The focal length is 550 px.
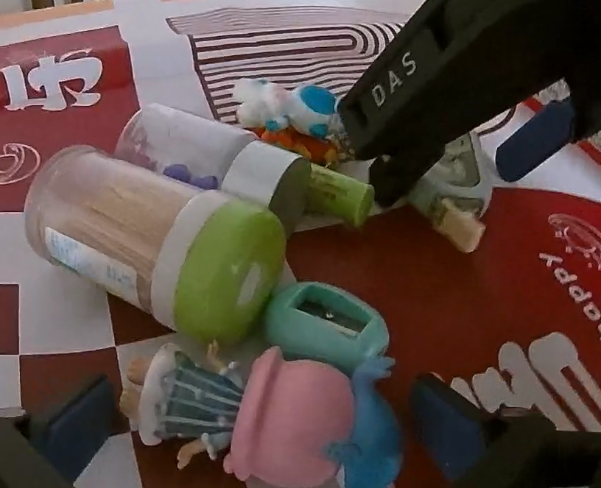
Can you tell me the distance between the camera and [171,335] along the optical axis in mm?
174

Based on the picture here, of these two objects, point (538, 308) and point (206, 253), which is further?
point (538, 308)

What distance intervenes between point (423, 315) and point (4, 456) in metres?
0.146

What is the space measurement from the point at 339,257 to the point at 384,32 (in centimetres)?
20.8

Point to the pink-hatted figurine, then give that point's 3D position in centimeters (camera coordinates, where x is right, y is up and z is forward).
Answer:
(268, 422), at (-0.7, -4.2, 12.4)

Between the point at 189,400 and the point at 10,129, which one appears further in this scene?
the point at 10,129

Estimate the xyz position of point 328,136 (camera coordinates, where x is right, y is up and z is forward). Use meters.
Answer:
(0.013, 0.048, 0.243)

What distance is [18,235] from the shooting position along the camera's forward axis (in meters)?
0.199

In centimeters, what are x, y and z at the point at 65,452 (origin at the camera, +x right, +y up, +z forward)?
(-5.0, -4.5, 10.4)

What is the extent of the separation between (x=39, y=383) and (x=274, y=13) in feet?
1.093

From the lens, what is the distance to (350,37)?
338 millimetres

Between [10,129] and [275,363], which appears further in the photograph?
[10,129]

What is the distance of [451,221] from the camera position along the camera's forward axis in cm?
20.7

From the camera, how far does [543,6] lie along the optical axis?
110mm

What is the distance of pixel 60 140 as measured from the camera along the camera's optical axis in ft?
0.827

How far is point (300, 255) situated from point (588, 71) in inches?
4.79

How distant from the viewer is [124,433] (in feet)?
0.484

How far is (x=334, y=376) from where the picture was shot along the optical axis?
0.134 metres
